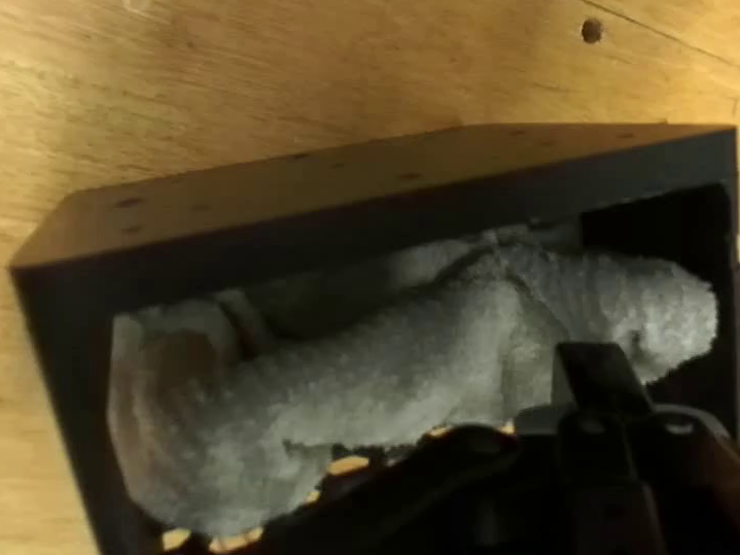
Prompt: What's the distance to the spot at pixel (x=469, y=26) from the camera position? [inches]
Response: I'd estimate 10.4 inches.

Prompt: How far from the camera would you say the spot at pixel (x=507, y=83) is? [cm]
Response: The camera is 27.3 centimetres from the spot at pixel (x=507, y=83).

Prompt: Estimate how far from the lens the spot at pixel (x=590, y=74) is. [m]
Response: It's 0.282 metres away.

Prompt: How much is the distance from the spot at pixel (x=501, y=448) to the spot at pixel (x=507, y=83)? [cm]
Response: My estimate is 18.6 centimetres.

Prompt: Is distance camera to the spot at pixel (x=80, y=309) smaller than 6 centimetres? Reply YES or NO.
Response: NO

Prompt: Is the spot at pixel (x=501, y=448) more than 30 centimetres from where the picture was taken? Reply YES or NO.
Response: NO

